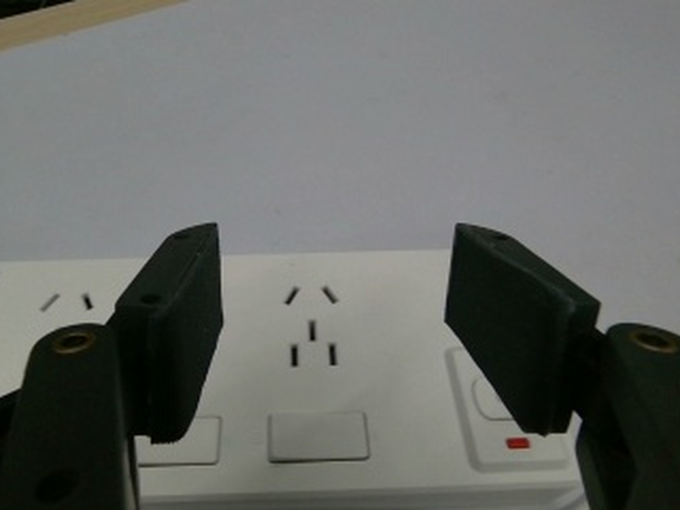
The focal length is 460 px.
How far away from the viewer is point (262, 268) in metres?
0.171

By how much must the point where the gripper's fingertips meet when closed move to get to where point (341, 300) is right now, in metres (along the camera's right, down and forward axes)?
(-0.001, 0.014, 0.052)

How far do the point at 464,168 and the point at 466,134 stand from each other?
0.028 m

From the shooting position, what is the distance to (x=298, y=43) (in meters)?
0.308

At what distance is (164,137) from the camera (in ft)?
0.814

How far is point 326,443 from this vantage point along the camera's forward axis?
13.5 centimetres

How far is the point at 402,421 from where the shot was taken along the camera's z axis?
140mm

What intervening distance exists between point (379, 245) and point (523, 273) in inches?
4.90

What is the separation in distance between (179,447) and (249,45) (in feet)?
0.862

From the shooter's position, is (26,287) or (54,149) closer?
(26,287)

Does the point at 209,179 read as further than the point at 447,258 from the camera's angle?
Yes

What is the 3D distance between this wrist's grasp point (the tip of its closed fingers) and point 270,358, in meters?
0.055

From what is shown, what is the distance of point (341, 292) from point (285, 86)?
6.50 inches

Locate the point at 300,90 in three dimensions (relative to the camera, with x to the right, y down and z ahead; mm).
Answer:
(-24, -100, 278)

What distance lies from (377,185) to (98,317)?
0.140m

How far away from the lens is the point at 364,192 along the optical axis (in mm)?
229

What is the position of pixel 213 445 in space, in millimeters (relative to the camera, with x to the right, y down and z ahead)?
(-37, 56, 133)

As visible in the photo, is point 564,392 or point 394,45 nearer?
point 564,392

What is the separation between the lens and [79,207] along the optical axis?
0.708 feet

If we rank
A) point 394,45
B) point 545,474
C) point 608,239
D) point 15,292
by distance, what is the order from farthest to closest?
point 394,45
point 608,239
point 15,292
point 545,474

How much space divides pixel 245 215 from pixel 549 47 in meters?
0.240

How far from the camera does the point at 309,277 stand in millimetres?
170

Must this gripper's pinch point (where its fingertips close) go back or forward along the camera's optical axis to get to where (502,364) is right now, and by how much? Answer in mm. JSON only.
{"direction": "back", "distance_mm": 19}

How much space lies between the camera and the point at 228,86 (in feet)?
0.908

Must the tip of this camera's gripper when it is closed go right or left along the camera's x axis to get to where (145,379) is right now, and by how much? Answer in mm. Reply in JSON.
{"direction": "left", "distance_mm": 33}

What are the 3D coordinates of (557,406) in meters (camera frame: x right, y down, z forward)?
(0.038, 0.026, 0.082)

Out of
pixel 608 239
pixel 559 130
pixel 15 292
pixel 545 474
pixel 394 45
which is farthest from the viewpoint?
pixel 394 45
